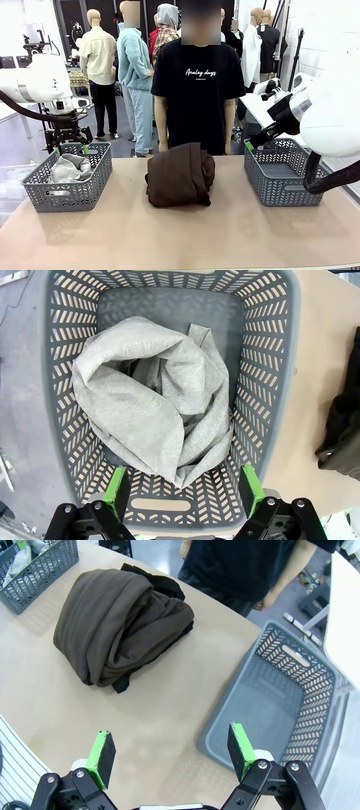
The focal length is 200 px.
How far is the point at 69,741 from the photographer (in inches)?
14.86

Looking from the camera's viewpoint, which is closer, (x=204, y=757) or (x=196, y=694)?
(x=204, y=757)

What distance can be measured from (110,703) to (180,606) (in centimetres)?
24.9

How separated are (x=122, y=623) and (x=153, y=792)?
32.4cm

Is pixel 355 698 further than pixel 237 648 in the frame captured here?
Yes

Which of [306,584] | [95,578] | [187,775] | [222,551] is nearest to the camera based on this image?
[95,578]

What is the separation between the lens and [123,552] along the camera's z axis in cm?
172.4

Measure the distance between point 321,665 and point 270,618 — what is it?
5.021 ft

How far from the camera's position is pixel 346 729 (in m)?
1.39

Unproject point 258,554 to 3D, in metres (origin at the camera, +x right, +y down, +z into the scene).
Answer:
(0.229, -0.367, 0.490)

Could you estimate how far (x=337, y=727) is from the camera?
1.44 meters

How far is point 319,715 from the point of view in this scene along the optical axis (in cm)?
37.7

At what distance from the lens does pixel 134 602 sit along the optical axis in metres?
0.31

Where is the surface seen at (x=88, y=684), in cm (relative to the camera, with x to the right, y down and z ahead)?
(-17.7, 0.7, 36.9)

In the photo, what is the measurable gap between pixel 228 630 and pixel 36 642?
0.51 meters

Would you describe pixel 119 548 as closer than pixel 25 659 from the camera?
No

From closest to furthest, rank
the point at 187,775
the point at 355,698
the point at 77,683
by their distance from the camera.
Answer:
the point at 187,775, the point at 77,683, the point at 355,698

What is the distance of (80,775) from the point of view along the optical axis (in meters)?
0.08

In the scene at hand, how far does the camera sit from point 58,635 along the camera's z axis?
38.2 centimetres

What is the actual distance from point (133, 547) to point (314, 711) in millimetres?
2202

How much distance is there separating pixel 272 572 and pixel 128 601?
48.4 cm

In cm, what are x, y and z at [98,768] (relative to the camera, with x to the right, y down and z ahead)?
(-4.2, 4.6, 9.4)

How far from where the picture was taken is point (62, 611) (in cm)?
37.9
